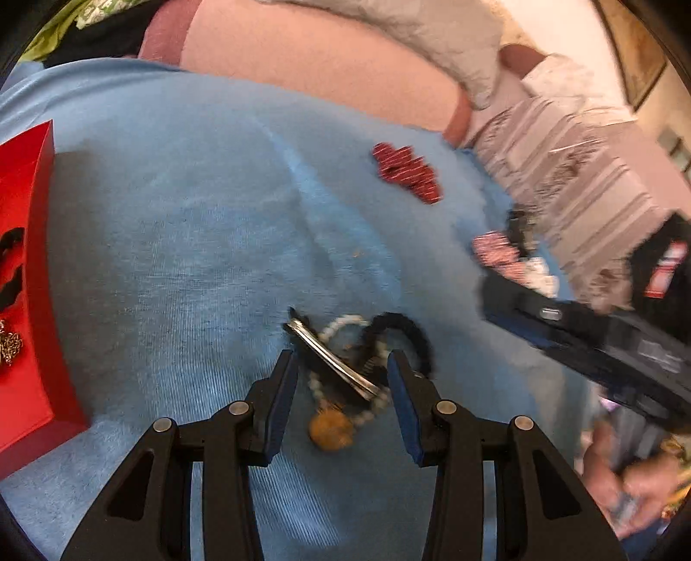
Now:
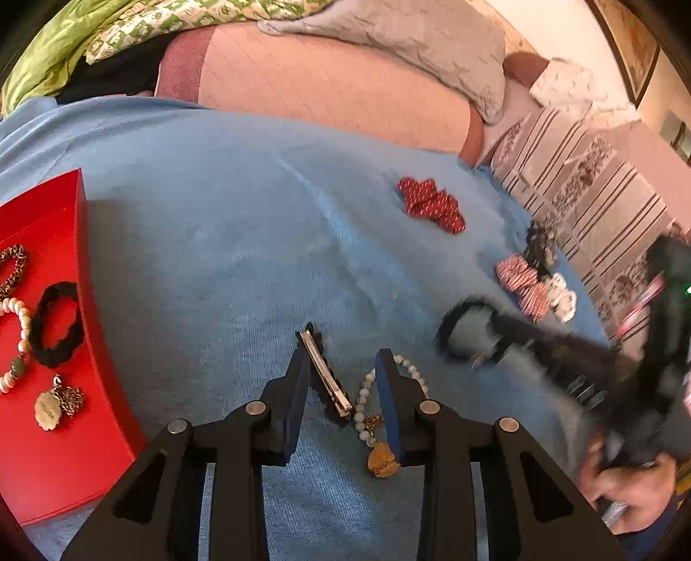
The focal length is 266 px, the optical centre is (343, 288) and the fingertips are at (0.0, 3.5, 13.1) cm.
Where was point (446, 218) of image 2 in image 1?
[420, 186]
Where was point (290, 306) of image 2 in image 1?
[236, 254]
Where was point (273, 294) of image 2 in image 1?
[220, 240]
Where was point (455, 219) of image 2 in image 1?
[430, 188]
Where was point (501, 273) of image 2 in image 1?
[477, 247]
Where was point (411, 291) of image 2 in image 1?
[376, 253]
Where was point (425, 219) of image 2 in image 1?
[398, 185]
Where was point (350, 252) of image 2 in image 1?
[311, 206]
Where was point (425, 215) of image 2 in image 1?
[398, 181]
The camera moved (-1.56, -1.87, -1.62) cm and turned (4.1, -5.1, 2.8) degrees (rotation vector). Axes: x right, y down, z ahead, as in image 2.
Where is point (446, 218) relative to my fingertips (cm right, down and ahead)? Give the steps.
Match in image 1: (420, 186)
Lens distortion: too large to triangulate
Depth ≈ 30.7 cm
Right of the camera ≈ 12.8 cm
Down from the camera ≈ -8.7 cm
From the fingertips = (right, down, depth) - fingertips = (12.8, -8.7, 30.7) - (0.0, 3.5, 13.1) = (12.8, -12.2, 17.6) cm
Would closing now pinch that exact spot? no
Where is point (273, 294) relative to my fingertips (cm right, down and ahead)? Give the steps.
Match in image 1: (220, 240)
Lens distortion: too large to triangulate
Depth ≈ 17.3 cm
Right of the camera = (x - centre x) × depth / focal length = (273 - 343) × 17.3 / 266 = -4.6 cm
Down from the camera = (y - centre y) × depth / focal length = (294 - 288) × 17.3 / 266 = 0.4 cm
From the fingertips = (right, down, depth) - fingertips = (-4.6, 0.4, 17.3) - (0.0, 3.5, 13.1) = (-4.6, -3.1, 4.2) cm
Would closing now pinch that exact spot? no
